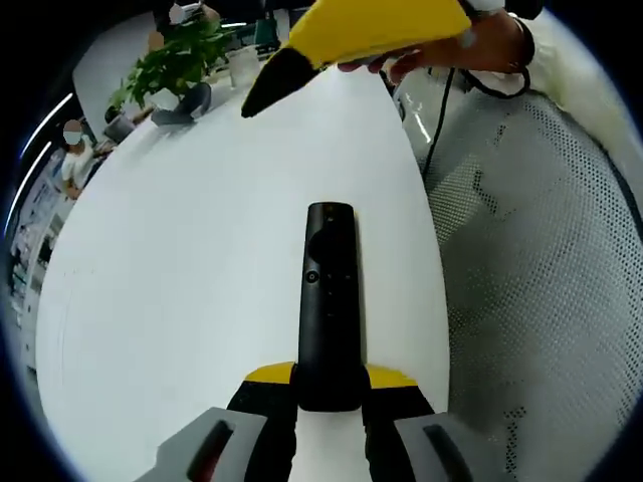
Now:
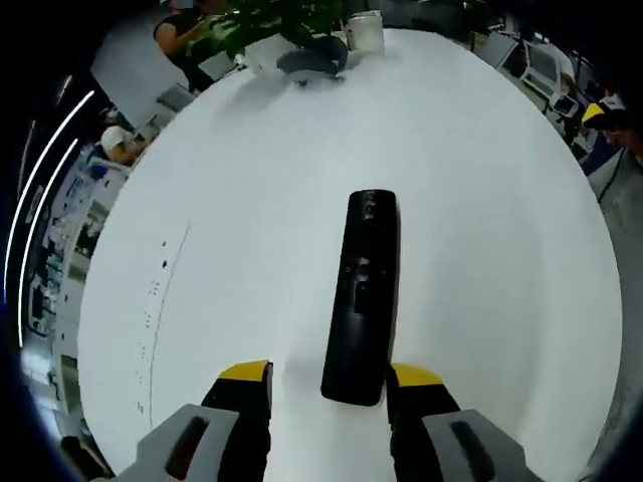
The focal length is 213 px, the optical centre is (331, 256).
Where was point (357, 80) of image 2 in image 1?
[200, 123]
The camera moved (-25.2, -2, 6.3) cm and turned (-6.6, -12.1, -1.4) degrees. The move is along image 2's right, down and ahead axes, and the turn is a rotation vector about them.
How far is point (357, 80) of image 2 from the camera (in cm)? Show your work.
Match in image 1: (200, 123)
Lens distortion: too large to triangulate
Depth ≈ 28.0 cm
